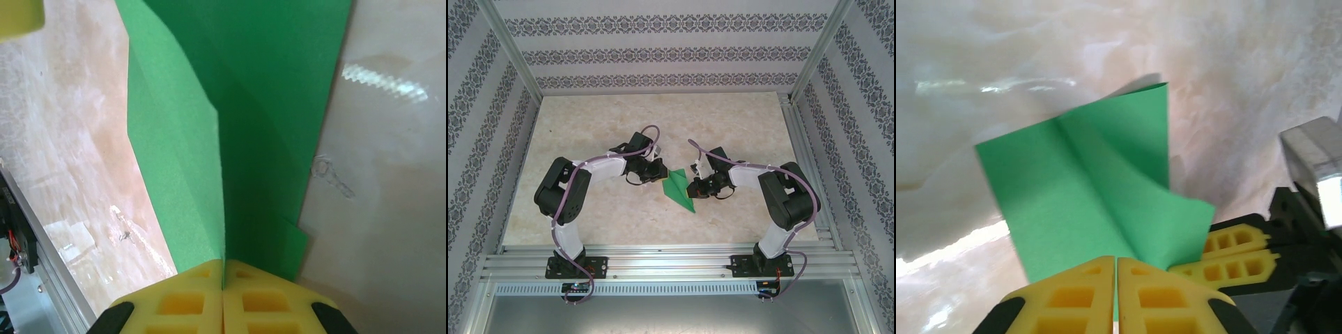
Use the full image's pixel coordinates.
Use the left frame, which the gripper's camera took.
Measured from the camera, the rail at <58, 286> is 30.4 cm away.
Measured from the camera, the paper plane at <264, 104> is 8.2 cm away.
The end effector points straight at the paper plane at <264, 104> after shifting 1.2 cm right and 5.4 cm up.
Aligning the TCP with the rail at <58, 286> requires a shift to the left.
